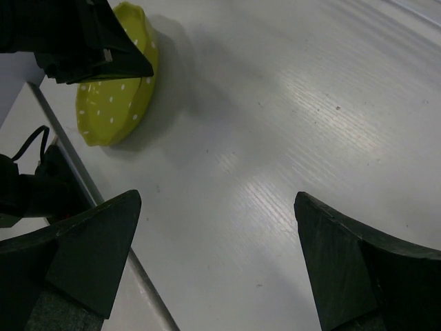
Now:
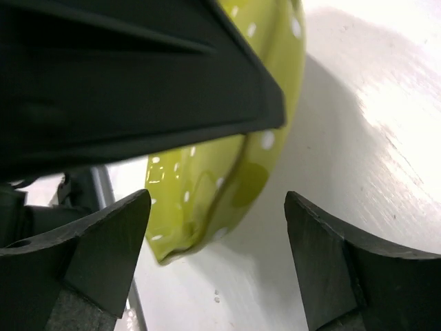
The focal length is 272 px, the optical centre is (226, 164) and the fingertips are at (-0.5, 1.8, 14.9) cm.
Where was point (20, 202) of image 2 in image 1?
[17, 172]
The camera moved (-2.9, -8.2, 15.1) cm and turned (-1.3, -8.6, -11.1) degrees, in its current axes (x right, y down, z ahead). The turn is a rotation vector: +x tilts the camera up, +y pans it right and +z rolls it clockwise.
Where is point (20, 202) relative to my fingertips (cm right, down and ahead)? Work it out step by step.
In image 1: (17, 172)
Lens distortion: small
With the camera's turn undone = (17, 172) rotated by (1.3, 8.6, 11.1) degrees = (78, 132)
Disparity in y = 132 − 202 = -70 px
Pixels from centre = 132 − 164 = -32 px
Depth = (focal length × move down − pixels from centre × move ahead) / disparity = (272 × (-8.2) − (-32) × 15.1) / (-70) = (-2230.4 − (-483.2)) / (-70) = -1747.2 / (-70) = 25.0 cm
Right of the camera ≈ -19.2 cm
Down from the camera ≈ 3.6 cm
Offset = (right, down, depth) − fingertips = (-19.2, 3.6, 25.0) − (-0.5, 1.8, 14.9) = (-18.7, 1.8, 10.1) cm
If I closed now, would that point be between the fingertips? no
